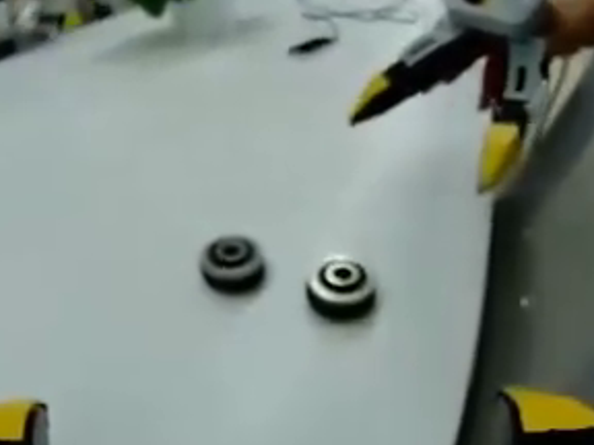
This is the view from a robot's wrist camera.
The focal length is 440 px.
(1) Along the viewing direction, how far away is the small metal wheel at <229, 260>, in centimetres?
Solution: Around 28.2 cm.
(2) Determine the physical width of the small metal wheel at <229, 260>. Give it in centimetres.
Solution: Around 4.1 cm.
